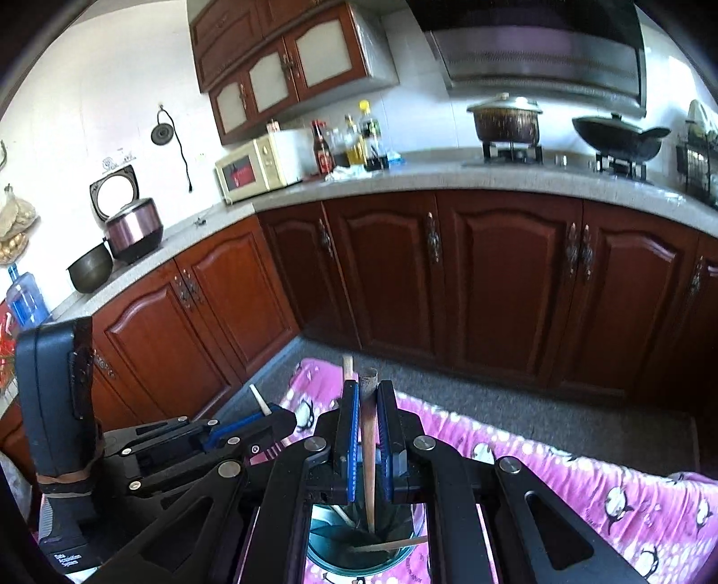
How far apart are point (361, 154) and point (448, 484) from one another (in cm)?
115.3

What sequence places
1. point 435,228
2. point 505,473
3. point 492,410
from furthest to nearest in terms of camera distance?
point 492,410
point 435,228
point 505,473

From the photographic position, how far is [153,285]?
785 mm

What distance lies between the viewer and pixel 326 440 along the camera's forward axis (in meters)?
0.081

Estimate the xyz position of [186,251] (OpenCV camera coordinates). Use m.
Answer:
(-0.662, -0.255, 0.875)

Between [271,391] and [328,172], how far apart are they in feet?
3.426

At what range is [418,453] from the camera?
0.074 m

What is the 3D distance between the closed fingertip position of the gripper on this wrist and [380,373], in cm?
108.9

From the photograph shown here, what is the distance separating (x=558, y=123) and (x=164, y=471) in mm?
1352

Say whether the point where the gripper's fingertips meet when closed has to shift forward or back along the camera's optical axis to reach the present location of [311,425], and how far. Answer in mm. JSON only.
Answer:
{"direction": "forward", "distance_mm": 264}

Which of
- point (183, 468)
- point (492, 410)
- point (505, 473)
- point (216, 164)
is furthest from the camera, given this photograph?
point (216, 164)

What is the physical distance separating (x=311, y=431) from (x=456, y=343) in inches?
27.82

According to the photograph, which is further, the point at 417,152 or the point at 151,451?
the point at 417,152

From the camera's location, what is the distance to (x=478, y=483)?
0.064 metres

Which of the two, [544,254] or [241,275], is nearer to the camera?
[544,254]

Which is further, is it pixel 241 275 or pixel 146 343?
pixel 241 275

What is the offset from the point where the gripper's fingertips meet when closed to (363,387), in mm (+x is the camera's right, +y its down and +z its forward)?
(0, -6, -9)

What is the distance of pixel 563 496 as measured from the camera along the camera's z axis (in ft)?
0.665

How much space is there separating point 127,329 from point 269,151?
3.244ft

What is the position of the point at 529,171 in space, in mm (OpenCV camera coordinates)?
(397, -350, 499)

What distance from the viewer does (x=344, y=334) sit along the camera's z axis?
1.273 meters

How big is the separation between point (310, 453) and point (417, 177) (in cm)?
73.8

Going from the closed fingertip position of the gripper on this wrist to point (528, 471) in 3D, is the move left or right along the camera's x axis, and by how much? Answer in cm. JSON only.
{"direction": "right", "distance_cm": 4.7}

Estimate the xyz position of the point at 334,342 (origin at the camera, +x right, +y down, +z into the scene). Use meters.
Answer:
(-0.132, 0.112, 1.353)

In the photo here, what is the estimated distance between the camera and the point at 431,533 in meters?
0.049

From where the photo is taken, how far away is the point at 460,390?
3.347ft

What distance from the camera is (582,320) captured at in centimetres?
62.2
